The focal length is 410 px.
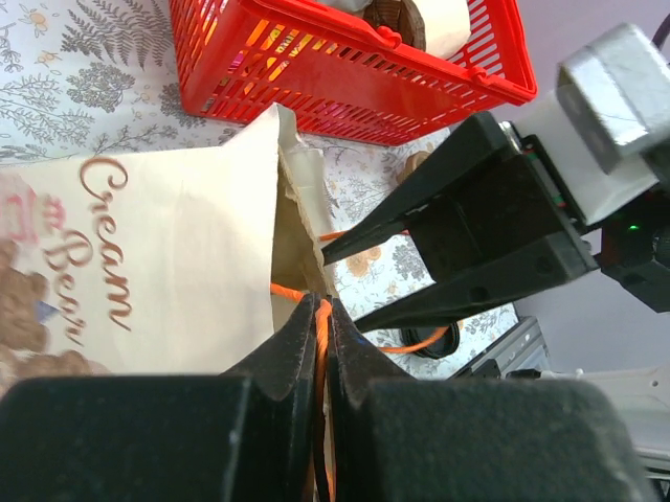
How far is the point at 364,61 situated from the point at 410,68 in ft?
0.16

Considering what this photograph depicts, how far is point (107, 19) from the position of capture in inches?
18.48

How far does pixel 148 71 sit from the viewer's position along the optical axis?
1.592 feet

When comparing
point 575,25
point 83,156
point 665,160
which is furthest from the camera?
point 575,25

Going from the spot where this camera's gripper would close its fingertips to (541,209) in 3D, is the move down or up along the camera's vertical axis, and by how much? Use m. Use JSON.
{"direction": "up", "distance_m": 0.038}

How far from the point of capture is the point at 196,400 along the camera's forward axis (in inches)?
1.27

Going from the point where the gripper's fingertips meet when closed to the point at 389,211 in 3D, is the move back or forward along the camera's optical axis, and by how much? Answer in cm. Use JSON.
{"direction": "forward", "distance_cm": 6.5}

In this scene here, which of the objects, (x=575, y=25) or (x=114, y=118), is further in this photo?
(x=575, y=25)

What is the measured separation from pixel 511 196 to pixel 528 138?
0.090ft

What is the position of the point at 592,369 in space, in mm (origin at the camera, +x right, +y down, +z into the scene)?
(539, 234, 826)

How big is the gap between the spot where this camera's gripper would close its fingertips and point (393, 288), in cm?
51.2

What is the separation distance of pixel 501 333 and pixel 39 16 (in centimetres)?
84.9

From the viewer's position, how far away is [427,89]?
0.50 metres

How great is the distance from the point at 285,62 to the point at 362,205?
0.28m

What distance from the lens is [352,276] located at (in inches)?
23.77

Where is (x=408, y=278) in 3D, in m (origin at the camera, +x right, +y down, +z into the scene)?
(0.135, 0.039, 0.676)

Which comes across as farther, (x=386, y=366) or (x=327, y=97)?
(x=327, y=97)

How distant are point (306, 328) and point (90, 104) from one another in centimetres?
45.3

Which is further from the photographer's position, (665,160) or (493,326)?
(493,326)

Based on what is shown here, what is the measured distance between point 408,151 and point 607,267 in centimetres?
53.1

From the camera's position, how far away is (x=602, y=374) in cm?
51.1

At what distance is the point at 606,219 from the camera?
0.874 feet

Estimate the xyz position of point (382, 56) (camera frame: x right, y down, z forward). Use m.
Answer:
(0.054, -0.192, 0.396)

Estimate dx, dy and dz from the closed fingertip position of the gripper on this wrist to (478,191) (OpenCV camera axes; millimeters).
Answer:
(79, -50, 59)

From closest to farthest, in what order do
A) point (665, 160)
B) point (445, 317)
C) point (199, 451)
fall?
1. point (199, 451)
2. point (665, 160)
3. point (445, 317)

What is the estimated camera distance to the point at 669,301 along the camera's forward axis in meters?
0.25

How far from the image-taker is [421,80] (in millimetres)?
473
